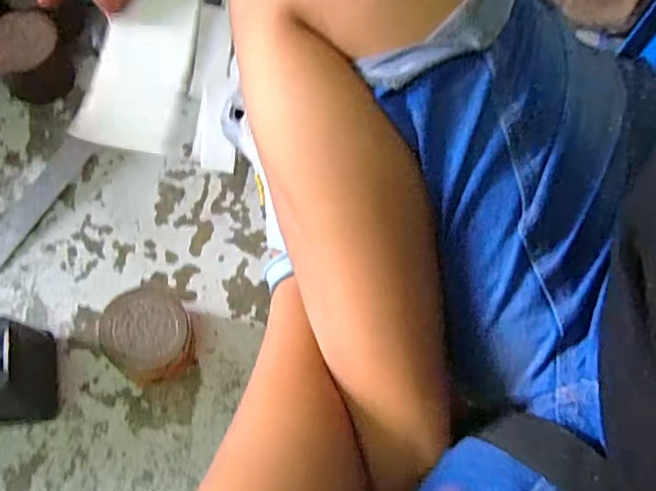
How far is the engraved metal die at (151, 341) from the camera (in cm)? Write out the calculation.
Edges: (144, 284), (144, 386)
Actual size ≈ 8.3 cm
Apparent size = 386 − 284 = 102 px
Focal length ≈ 580 px
Depth = focal length × actual size / apparent size = 580 × 8.3 / 102 = 47.2 cm
